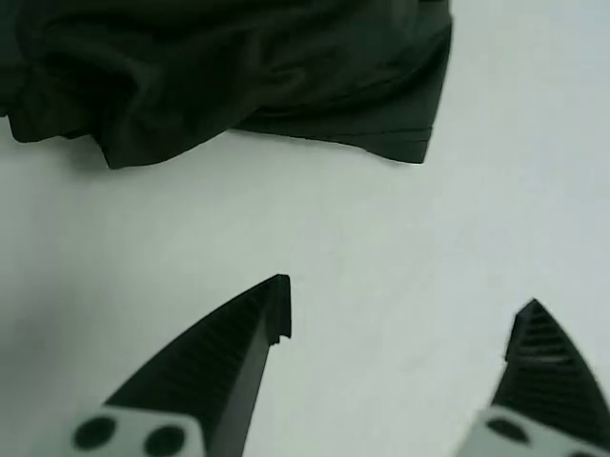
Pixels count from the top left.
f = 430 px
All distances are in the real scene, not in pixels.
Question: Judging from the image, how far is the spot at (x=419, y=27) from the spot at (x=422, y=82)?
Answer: 2.8cm

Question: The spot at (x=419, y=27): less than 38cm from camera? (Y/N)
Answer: Y

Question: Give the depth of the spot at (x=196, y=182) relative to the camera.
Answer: 21.9cm

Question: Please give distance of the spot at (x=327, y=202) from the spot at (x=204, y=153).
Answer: 6.8cm

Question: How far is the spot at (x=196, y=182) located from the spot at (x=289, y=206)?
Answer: 4.8cm

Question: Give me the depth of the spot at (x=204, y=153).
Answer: 22.0cm

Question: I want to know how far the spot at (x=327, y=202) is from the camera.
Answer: 22.6cm

